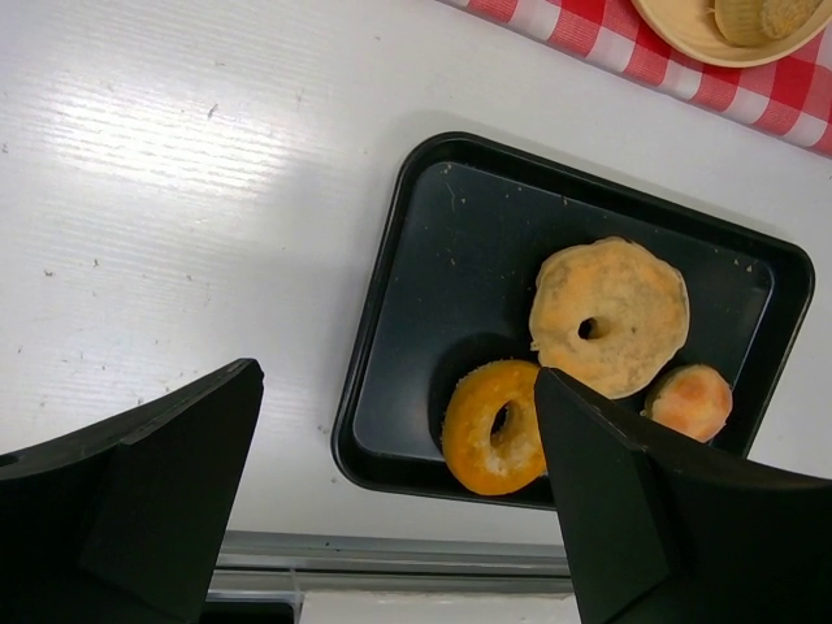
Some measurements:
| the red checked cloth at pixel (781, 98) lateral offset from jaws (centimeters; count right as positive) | 26 |
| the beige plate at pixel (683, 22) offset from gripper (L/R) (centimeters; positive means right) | 18 |
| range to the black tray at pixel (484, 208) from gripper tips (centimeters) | 22 |
